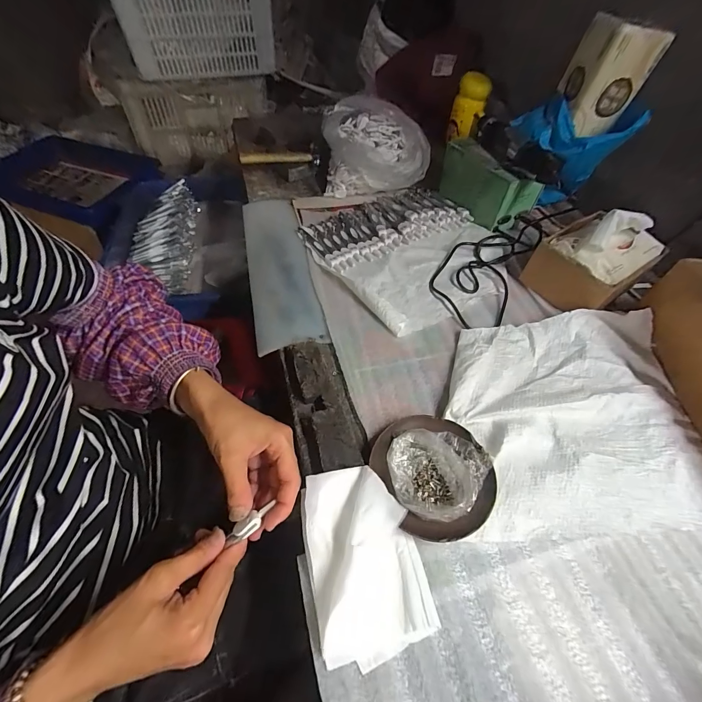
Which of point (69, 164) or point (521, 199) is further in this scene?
point (69, 164)

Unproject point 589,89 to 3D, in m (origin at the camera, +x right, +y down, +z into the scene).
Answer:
(0.362, -0.397, 0.527)

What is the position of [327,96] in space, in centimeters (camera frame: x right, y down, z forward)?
(-8.3, -89.3, 122.2)

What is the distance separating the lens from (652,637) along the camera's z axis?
27.5 centimetres

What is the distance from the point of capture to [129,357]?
340 millimetres

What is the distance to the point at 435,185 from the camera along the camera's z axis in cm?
66.4

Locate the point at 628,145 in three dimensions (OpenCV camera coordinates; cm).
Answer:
(48.6, -36.0, 61.0)

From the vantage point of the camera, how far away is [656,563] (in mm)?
305

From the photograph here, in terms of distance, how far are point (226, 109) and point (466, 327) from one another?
3.737 ft

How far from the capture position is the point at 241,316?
0.63 metres

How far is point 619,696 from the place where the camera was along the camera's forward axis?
254 millimetres

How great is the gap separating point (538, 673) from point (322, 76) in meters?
1.63

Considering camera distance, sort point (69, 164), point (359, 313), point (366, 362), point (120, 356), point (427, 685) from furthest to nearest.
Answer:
point (69, 164) > point (359, 313) > point (366, 362) > point (120, 356) > point (427, 685)

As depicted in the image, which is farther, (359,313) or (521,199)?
(521,199)

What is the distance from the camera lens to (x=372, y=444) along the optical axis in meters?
0.35

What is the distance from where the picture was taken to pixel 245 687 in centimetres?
70.9

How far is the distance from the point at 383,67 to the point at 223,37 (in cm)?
46.0

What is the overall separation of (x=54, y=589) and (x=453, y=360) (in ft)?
1.45

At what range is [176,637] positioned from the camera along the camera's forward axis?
23.0 centimetres

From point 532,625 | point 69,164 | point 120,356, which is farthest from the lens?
point 69,164

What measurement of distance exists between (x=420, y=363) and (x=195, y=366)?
256mm

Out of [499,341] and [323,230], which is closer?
[499,341]

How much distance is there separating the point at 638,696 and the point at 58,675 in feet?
1.30
